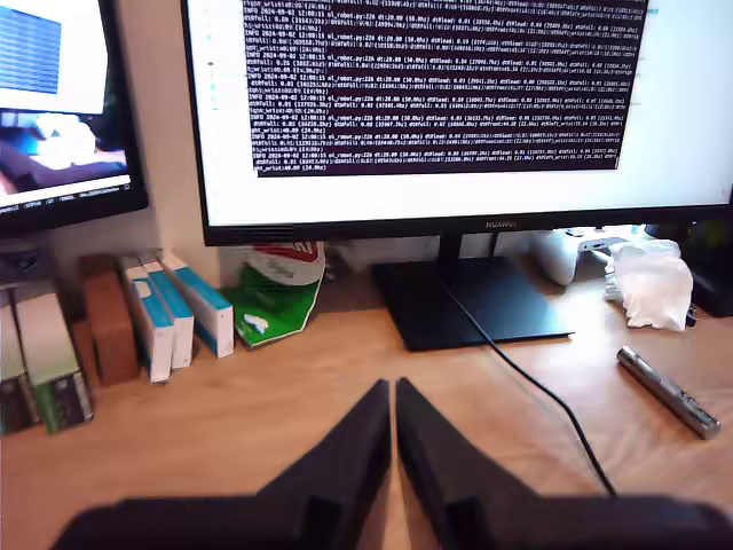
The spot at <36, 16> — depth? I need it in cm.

Looks like 37.2 cm.

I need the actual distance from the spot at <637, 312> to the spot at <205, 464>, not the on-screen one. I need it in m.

Estimated: 0.470 m.

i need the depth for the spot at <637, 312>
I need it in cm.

57.9 cm from the camera.

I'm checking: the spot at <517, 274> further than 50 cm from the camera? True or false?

true

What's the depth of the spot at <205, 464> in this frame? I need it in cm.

Close to 37.6 cm.

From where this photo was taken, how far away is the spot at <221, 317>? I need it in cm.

The depth is 46.8 cm.

